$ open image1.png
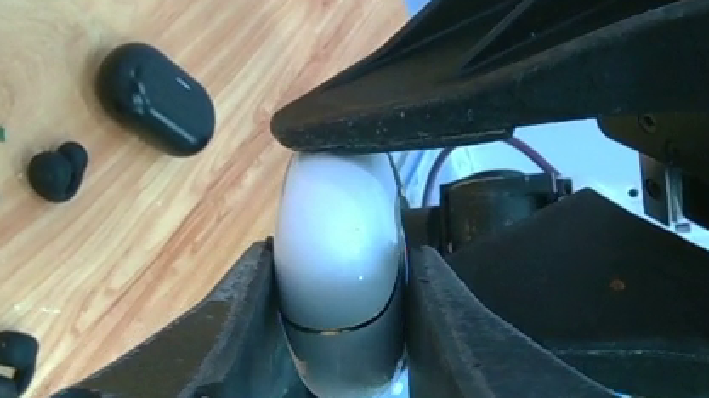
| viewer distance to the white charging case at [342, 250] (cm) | 12 |
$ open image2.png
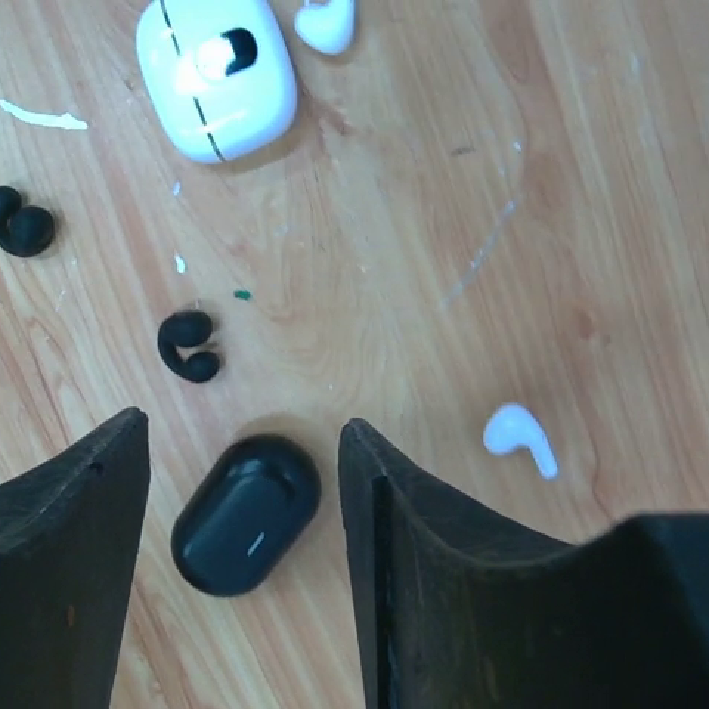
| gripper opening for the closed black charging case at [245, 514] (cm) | 4 |
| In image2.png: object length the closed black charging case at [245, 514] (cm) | 6 |
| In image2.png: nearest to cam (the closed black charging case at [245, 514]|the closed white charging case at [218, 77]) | closed white charging case |
